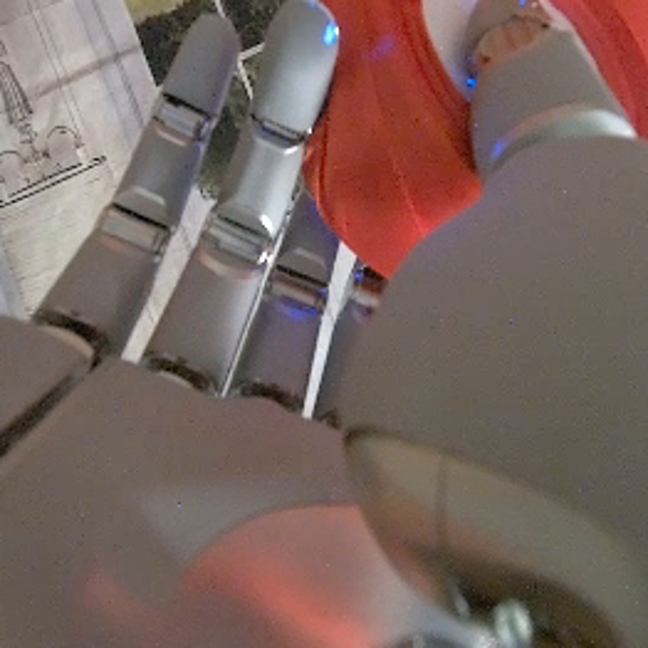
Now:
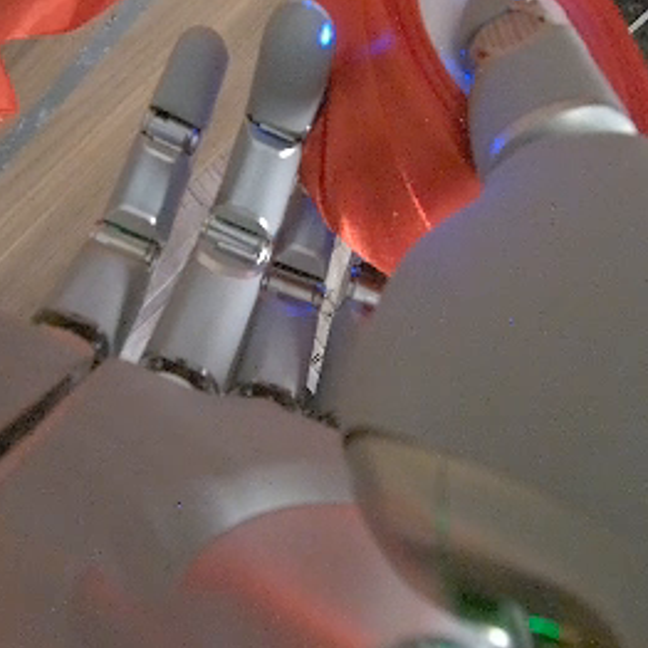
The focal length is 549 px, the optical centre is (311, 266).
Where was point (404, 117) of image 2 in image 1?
moved
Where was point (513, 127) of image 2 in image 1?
moved
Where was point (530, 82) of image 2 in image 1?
moved
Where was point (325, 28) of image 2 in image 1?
moved
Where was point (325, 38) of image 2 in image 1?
moved
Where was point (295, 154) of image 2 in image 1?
moved
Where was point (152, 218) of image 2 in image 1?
moved
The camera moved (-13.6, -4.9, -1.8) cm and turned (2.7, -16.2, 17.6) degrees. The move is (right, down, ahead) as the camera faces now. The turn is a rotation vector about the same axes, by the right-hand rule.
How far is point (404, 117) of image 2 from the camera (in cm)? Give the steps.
In image 1: it moved, so can't triangulate
Depth by eye ≈ 10.4 cm
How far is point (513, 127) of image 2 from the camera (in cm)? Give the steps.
In image 1: it moved, so can't triangulate
Depth by eye ≈ 8.3 cm
